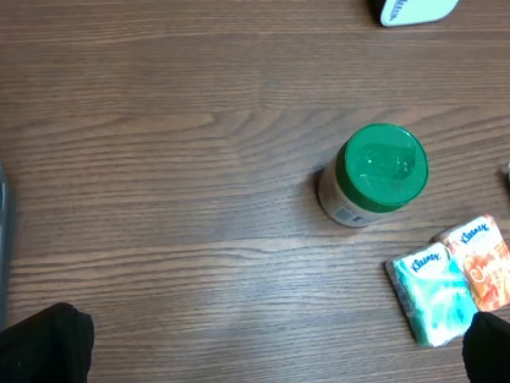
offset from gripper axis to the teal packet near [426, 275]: Right 4.9 in; down 5.5 in.
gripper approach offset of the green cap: 8.0 in.
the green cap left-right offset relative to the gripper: Right 3.1 in.
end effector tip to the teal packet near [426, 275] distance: 10.6 in.
